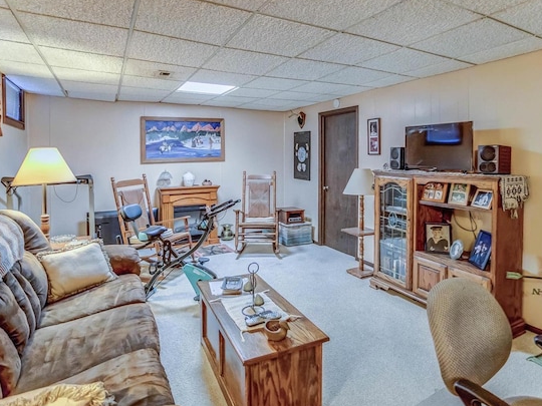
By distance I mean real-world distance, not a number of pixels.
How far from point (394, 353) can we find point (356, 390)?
55 centimetres

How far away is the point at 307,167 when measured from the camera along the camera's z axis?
5.98 metres

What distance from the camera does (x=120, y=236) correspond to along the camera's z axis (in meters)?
5.03

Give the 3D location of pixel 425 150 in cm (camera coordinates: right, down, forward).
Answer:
(152, -51, 346)

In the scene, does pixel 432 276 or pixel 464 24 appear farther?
pixel 432 276

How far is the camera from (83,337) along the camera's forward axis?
2.02 meters

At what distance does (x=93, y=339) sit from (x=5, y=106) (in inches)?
119

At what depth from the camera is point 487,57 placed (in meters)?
2.93

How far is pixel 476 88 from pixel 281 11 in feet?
7.06

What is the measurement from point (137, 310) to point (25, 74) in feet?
9.29

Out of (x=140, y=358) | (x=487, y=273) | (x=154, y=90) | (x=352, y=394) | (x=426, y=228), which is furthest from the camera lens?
(x=154, y=90)

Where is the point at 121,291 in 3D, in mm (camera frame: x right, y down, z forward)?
(-1097, 652, 2664)

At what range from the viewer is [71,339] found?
6.56ft

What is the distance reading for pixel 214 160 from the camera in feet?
20.2

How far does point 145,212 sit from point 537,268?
4.50 metres

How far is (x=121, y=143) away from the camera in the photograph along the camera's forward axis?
216 inches

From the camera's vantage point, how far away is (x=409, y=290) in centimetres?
348

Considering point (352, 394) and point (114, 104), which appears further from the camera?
point (114, 104)

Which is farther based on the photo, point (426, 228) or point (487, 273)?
point (426, 228)

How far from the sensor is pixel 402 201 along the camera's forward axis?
12.0 ft

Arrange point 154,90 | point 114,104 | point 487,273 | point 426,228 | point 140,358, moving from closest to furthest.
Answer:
point 140,358
point 487,273
point 426,228
point 154,90
point 114,104

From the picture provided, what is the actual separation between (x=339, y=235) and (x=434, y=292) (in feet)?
12.8

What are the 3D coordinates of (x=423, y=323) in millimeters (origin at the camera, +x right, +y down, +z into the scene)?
(1317, 1041, 3036)
